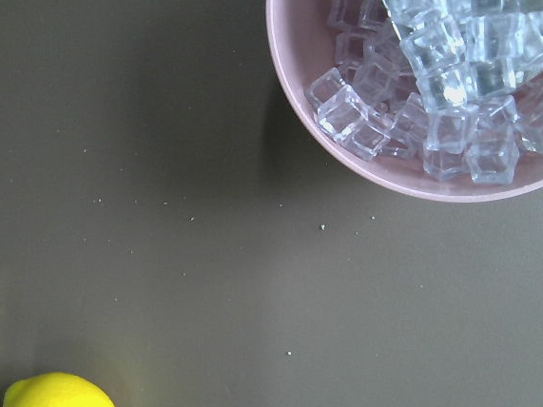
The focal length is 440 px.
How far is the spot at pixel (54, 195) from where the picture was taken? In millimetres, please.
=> Maybe 346 millimetres.
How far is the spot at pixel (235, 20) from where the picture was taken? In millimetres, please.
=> Maybe 326 millimetres.
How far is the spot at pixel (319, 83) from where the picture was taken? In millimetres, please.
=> Maybe 275 millimetres.
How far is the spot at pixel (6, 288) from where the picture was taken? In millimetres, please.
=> Maybe 354 millimetres.
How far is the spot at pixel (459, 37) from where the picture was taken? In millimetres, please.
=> Maybe 229 millimetres.
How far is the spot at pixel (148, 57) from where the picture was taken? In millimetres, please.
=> Maybe 333 millimetres.
